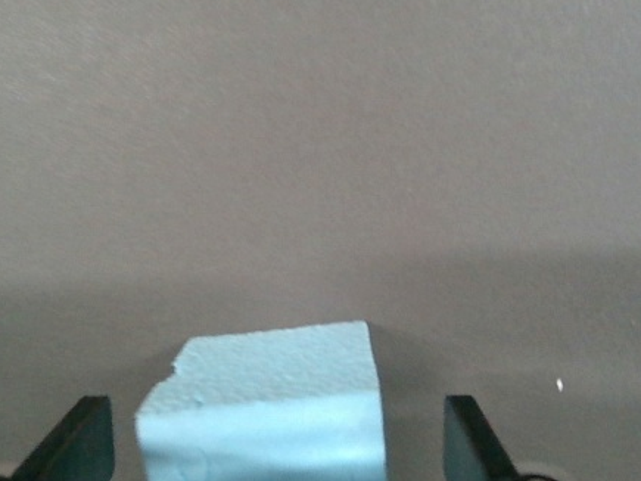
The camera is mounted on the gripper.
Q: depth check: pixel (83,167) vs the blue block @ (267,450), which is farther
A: Pixel (83,167).
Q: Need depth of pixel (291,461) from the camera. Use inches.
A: Approx. 5.2 in.
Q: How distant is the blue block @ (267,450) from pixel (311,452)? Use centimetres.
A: Approx. 1.0 cm.
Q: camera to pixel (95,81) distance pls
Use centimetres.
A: Approx. 17.9 cm.
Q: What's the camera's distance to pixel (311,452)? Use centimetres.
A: Approx. 13.2 cm.
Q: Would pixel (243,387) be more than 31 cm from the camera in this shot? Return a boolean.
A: False
